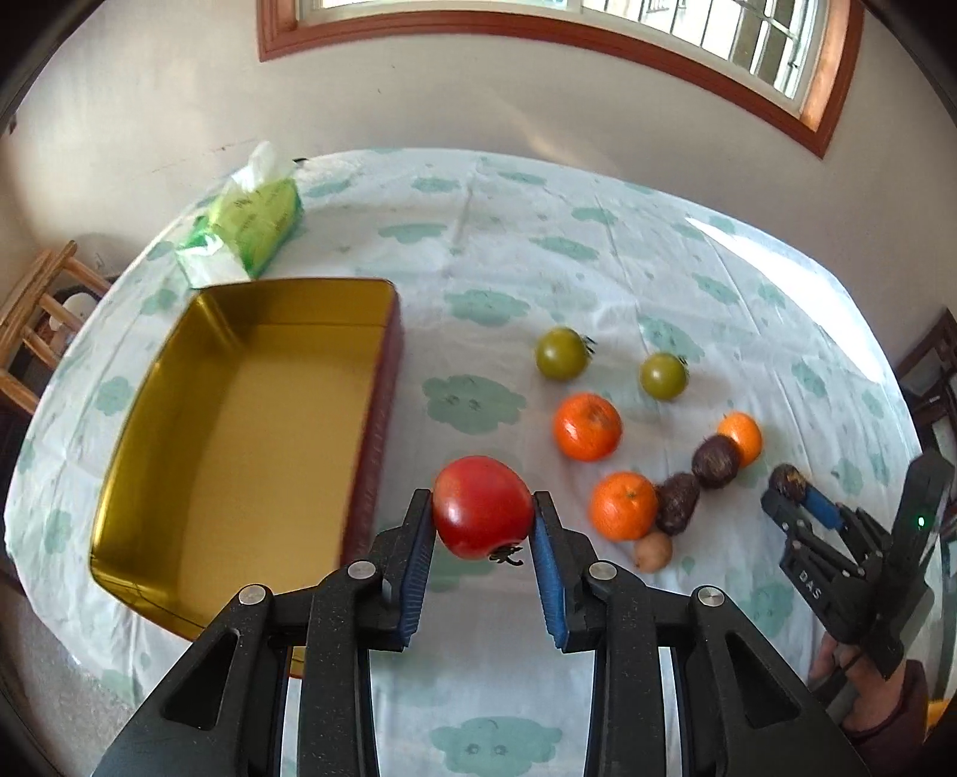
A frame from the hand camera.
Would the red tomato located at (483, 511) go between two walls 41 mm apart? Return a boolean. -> True
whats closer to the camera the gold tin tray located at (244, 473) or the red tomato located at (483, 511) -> The red tomato.
